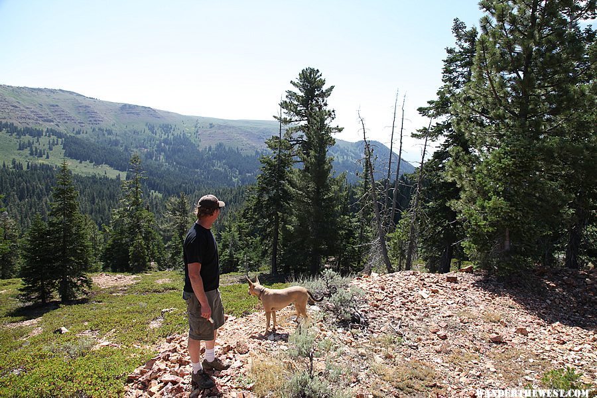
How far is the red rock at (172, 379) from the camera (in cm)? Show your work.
Edge pixels: (161, 377), (181, 380)
Physical size ≈ 31.5 cm
Apparent size = √((181 − 161)² + (380 − 377)²) = 20 px
Focal length ≈ 290 px
Distance = focal length × physical size / apparent size = 290 × 31.5 / 20 = 456.8 cm
